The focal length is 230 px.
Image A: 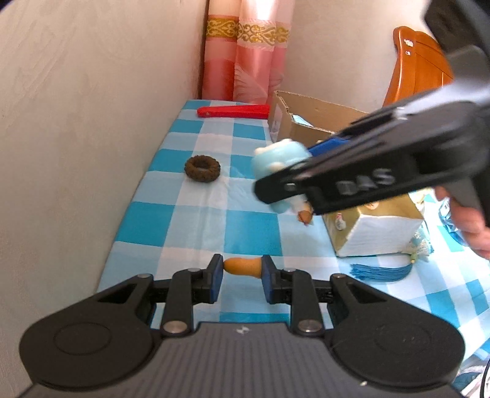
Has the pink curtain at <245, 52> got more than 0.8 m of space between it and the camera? No.
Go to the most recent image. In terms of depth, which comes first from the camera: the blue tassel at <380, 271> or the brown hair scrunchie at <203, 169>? blue tassel
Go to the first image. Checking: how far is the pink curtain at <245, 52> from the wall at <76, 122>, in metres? 0.496
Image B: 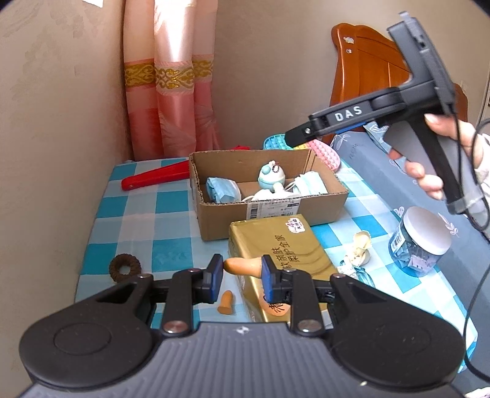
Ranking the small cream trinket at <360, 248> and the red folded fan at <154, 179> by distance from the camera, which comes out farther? red folded fan
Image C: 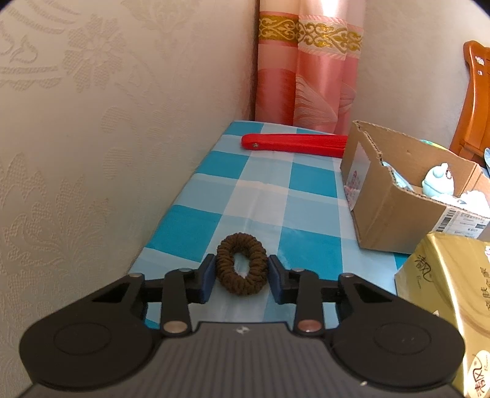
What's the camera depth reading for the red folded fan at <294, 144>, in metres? 0.301
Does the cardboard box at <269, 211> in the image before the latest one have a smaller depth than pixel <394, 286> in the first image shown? No.
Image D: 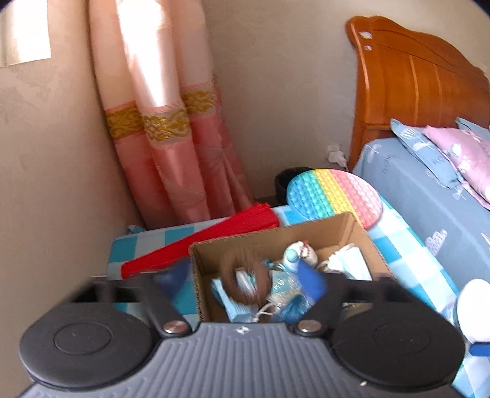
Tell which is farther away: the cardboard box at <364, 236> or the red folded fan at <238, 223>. red folded fan
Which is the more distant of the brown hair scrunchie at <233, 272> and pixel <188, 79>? pixel <188, 79>
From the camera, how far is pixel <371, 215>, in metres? 0.383
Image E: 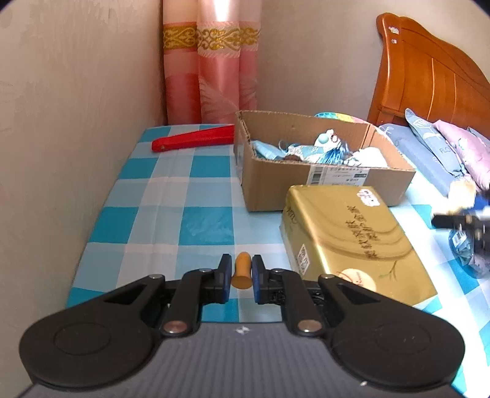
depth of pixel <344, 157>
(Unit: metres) 0.221
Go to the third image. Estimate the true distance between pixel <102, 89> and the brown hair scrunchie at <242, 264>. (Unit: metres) 0.150
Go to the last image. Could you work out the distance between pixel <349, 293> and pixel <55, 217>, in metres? 0.229
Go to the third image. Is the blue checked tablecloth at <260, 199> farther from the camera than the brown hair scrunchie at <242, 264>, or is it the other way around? blue checked tablecloth
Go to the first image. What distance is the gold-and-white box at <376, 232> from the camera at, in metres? 0.190
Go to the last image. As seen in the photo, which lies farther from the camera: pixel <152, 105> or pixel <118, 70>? pixel <152, 105>
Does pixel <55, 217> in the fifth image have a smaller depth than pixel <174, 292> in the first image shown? No.
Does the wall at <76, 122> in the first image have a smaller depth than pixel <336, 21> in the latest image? Yes.
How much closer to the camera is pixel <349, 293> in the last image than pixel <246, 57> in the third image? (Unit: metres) 0.301
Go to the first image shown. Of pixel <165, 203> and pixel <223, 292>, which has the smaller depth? pixel <223, 292>
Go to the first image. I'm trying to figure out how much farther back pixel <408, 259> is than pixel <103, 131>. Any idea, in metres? 0.060
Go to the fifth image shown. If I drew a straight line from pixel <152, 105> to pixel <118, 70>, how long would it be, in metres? 0.186
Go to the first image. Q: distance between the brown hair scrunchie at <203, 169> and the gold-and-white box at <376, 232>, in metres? 0.217
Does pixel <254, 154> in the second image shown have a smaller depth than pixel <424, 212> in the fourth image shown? Yes.
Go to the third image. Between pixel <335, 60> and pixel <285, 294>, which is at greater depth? pixel <335, 60>
